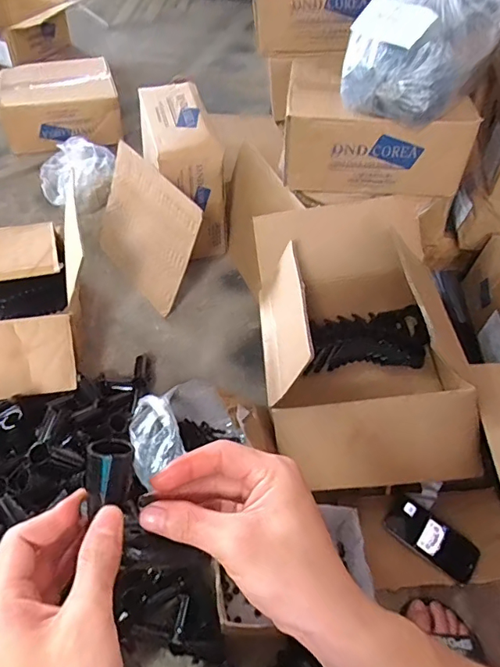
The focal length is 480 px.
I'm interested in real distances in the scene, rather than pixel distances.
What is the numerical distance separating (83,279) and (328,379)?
598 millimetres

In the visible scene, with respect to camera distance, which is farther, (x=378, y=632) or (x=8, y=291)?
(x=8, y=291)

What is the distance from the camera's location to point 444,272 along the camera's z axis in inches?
43.36

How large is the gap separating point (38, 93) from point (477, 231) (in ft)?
4.108

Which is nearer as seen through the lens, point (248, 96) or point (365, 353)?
point (365, 353)

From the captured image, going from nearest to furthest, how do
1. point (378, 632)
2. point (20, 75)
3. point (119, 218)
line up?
1. point (378, 632)
2. point (119, 218)
3. point (20, 75)

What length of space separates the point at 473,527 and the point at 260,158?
0.819 meters

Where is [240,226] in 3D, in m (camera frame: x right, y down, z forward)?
(-0.024, -0.262, 1.164)

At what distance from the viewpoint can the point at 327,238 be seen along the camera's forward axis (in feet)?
3.137

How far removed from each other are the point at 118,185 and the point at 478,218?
775 mm

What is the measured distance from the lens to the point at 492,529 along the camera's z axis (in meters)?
0.769

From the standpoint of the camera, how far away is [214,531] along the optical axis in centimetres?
27.7

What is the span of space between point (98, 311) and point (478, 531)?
0.836 m

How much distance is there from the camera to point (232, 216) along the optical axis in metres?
1.178

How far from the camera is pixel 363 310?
984 mm

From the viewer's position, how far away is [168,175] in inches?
38.39

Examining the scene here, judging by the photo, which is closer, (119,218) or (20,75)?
(119,218)

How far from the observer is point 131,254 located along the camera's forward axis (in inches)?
43.71

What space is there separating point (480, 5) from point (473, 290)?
492 mm

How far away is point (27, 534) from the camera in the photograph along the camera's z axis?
273 millimetres

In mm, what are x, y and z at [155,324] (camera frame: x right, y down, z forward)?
(-205, -19, 1027)

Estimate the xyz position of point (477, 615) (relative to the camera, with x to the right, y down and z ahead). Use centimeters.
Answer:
(33.8, 41.9, 70.6)

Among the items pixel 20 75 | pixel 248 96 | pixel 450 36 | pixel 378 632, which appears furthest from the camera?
pixel 248 96
